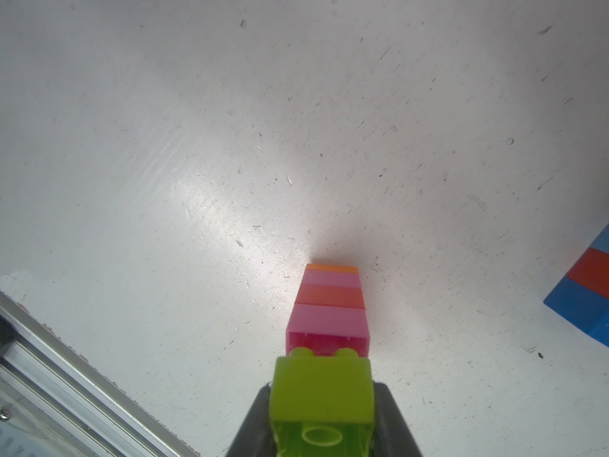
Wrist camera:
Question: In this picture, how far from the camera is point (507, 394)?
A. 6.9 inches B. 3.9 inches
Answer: A. 6.9 inches

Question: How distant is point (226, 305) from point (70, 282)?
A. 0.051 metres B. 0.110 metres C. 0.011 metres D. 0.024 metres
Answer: B. 0.110 metres

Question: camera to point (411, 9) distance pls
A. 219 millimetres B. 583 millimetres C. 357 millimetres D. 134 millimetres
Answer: D. 134 millimetres

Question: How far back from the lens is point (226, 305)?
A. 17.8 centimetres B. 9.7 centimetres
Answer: A. 17.8 centimetres

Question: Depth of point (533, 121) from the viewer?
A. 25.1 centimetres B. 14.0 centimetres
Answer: B. 14.0 centimetres

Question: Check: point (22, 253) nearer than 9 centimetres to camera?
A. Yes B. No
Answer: B. No

